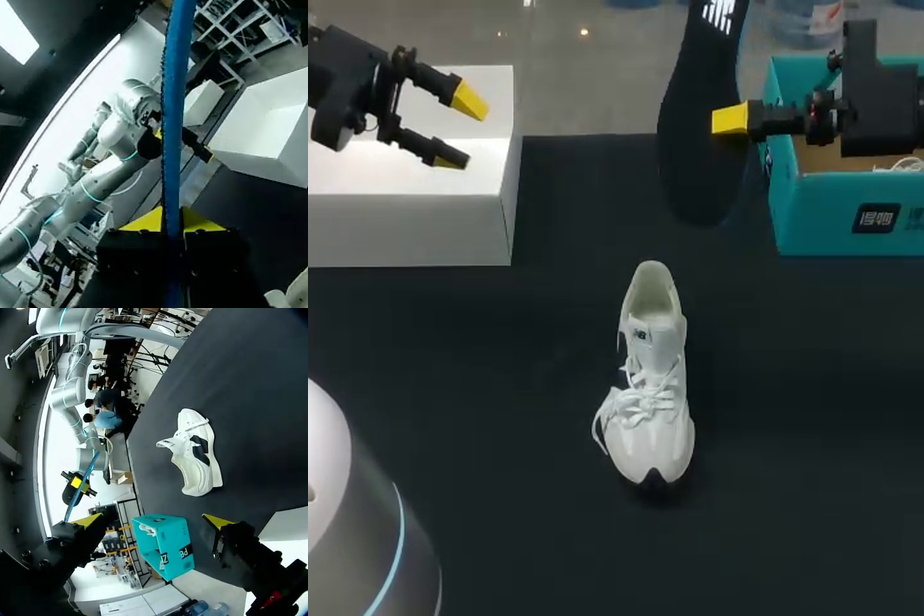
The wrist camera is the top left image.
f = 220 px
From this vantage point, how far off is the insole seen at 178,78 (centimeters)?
About 7.3 cm
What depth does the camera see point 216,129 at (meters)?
About 1.235 m
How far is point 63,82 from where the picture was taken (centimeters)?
About 444.0 cm
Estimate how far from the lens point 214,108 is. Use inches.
About 57.8 in
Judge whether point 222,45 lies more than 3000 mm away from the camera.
Yes
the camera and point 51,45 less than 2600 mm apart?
No
